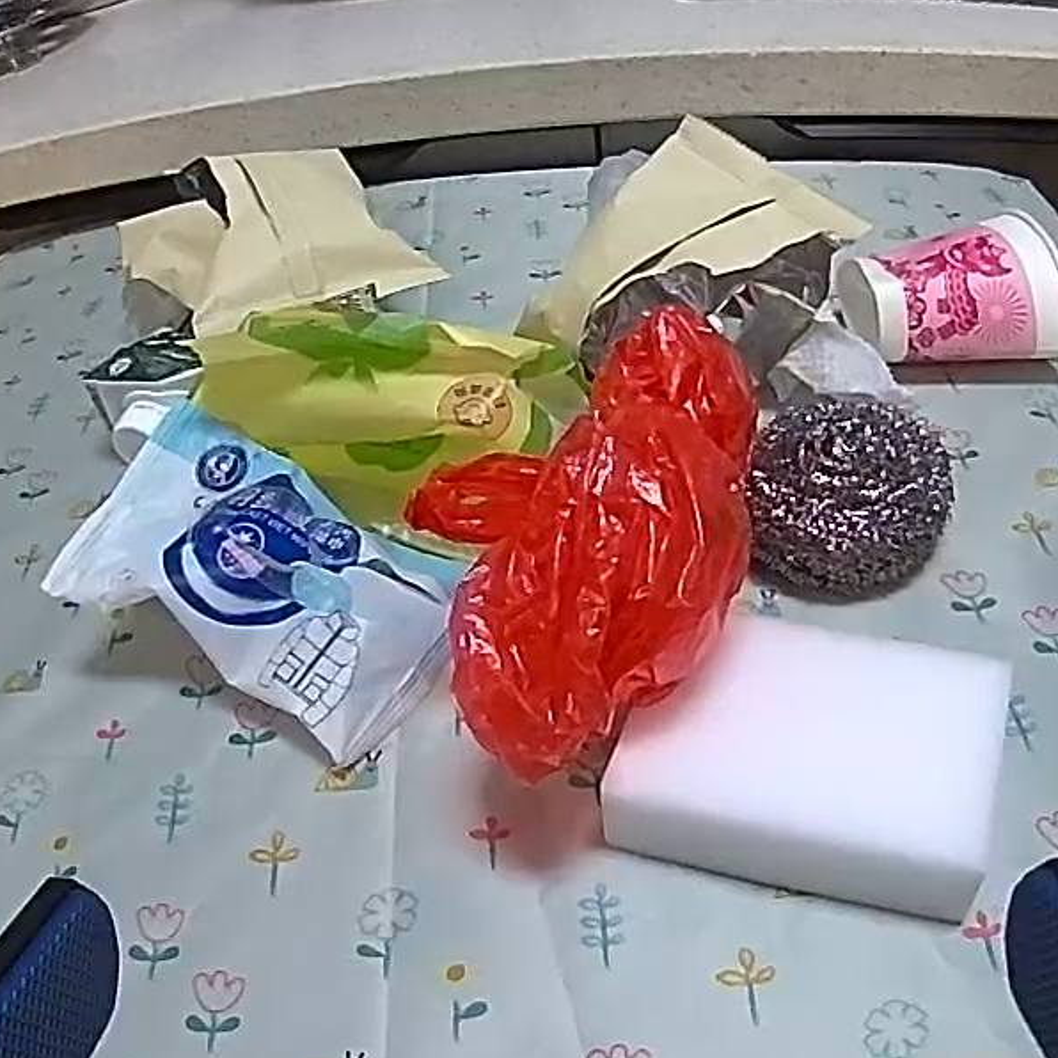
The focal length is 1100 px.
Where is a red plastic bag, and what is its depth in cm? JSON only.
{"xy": [593, 600], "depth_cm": 25.0}
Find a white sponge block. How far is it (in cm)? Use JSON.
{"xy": [819, 762], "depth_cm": 26.8}
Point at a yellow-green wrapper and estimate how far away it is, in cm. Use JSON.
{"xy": [375, 400], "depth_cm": 33.3}
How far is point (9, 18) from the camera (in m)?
0.78
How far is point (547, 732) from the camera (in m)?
0.25
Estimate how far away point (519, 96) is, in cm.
57.8
